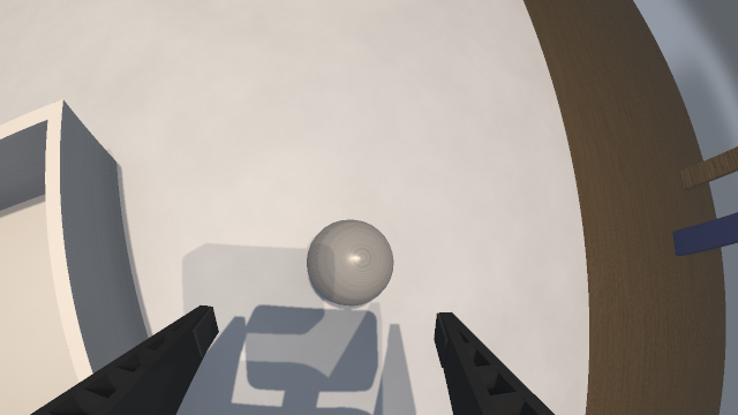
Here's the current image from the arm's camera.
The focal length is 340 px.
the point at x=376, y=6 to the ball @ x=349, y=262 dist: 204 mm.
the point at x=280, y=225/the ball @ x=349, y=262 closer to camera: The ball @ x=349, y=262.
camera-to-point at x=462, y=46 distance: 248 mm.
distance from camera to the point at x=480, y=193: 212 mm.
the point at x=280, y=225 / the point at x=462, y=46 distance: 202 mm.
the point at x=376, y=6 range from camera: 231 mm.
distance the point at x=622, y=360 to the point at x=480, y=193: 1932 mm.
